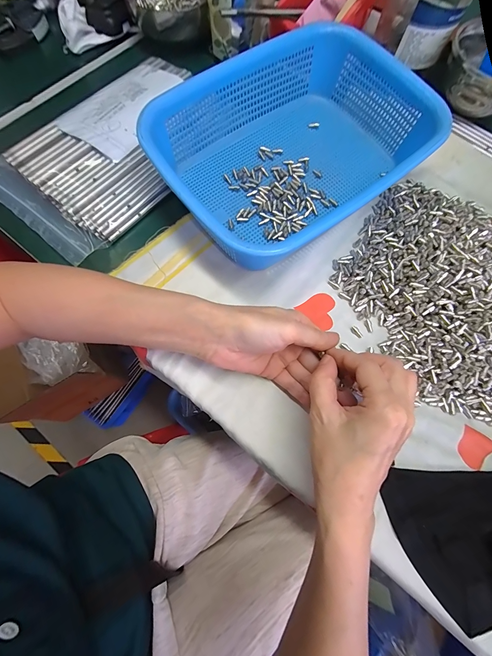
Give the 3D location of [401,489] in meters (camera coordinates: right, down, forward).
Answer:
(0.130, 0.135, 0.239)

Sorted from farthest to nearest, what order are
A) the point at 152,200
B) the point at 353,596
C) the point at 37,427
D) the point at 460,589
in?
the point at 37,427 → the point at 152,200 → the point at 460,589 → the point at 353,596

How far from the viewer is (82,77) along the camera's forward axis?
40.5 cm

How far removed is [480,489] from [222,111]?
448mm

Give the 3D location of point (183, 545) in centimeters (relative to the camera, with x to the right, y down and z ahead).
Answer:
(-8.6, 29.6, 39.6)

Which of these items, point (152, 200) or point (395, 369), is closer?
point (395, 369)

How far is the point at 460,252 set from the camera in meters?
0.280

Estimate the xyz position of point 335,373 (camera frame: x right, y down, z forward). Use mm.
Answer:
(69, 34, 218)

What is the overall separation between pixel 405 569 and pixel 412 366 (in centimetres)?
16.1

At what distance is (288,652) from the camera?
20.7 cm

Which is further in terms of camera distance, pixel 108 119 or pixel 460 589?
pixel 108 119

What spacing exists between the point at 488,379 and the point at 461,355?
0.100ft

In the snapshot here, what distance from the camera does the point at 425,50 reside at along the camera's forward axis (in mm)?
349

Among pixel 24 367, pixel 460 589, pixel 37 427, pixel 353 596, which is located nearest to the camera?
pixel 353 596

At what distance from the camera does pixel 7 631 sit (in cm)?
16.4

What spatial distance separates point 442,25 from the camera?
325mm

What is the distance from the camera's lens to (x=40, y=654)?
6.79 inches

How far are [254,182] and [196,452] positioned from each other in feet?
1.287

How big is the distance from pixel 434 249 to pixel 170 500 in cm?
44.6

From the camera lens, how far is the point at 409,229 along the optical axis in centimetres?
30.3

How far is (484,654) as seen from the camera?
0.209m

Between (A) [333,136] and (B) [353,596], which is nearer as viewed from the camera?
(B) [353,596]

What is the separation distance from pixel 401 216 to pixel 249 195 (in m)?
0.173
